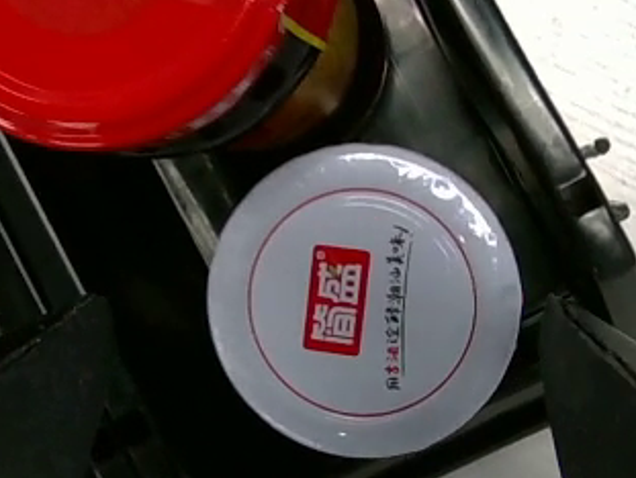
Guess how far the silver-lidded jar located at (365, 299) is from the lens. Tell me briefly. Approximately 6.0in.
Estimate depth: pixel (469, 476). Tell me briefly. The camera is 9.8in from pixel (469, 476).
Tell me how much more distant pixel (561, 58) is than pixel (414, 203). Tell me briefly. Approximately 3.4in.
